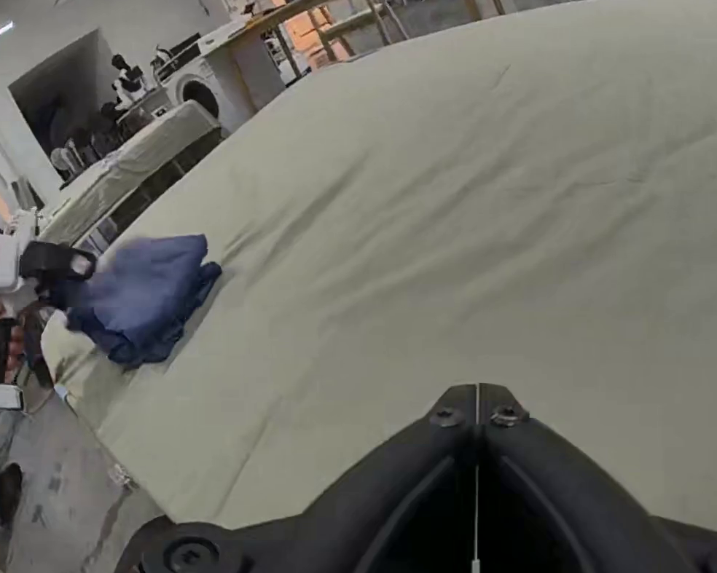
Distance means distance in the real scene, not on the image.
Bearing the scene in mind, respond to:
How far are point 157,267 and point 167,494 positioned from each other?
0.289 m

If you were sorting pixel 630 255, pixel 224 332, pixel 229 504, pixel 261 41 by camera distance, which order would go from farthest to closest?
pixel 261 41 > pixel 224 332 > pixel 229 504 > pixel 630 255

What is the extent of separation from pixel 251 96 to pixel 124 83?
394.4 centimetres

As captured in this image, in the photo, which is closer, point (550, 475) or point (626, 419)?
point (550, 475)

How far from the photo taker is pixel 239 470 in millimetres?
275

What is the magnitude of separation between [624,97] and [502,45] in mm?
402

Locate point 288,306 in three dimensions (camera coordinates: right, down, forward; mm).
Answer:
(-63, 19, 377)

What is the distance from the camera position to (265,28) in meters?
1.986

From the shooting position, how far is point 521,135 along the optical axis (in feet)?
1.272

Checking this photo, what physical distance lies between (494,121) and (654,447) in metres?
0.403

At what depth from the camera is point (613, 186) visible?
271mm

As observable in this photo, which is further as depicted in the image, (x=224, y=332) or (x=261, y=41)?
(x=261, y=41)

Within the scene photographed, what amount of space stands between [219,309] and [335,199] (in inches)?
7.16

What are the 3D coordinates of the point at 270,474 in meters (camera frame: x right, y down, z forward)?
(-0.063, 0.124, 0.260)

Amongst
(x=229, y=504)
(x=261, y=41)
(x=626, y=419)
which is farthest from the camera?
(x=261, y=41)

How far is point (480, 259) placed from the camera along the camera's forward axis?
29.6 centimetres

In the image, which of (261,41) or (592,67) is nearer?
(592,67)

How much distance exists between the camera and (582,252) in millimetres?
249

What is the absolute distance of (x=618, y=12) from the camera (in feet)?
1.820

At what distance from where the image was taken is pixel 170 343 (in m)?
0.438

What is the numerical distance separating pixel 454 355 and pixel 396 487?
0.569ft

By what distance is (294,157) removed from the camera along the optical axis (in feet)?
2.222

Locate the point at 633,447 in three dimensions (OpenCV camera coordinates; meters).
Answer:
(0.122, 0.083, 0.158)
